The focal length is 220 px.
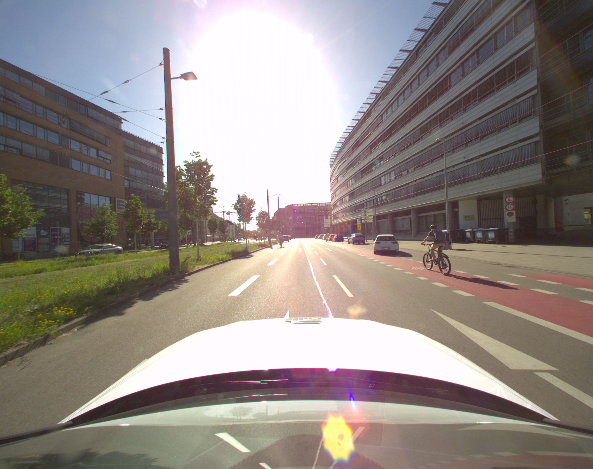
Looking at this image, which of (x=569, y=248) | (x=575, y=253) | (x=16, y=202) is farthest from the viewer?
(x=16, y=202)

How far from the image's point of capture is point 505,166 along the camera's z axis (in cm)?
1775

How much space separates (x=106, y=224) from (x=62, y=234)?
25.7 feet

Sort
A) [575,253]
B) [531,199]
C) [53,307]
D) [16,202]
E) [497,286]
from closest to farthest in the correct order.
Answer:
[53,307], [497,286], [575,253], [16,202], [531,199]

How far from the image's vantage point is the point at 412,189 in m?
29.2

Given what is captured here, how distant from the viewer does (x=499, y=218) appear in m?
22.5

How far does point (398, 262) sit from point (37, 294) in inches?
515

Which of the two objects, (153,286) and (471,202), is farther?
(471,202)

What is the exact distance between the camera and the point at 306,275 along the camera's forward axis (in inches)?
331

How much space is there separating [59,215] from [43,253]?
6.15 meters

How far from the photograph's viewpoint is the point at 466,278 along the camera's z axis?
718 cm

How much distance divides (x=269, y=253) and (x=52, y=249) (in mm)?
37502

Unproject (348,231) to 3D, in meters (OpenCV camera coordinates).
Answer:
(12.52, -0.35, 58.06)

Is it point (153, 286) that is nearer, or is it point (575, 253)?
point (153, 286)

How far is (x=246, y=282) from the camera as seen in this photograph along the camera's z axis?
7320 mm

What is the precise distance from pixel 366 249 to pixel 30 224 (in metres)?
34.7

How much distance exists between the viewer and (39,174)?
3175 cm

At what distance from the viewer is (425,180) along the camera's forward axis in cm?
2663

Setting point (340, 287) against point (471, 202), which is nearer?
point (340, 287)

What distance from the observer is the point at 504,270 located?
8399 mm

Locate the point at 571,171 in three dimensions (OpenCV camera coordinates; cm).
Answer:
(1685, -377, 1381)

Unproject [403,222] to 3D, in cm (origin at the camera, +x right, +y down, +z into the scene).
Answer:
(1547, -152, 3330)

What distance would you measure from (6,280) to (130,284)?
9.53 m
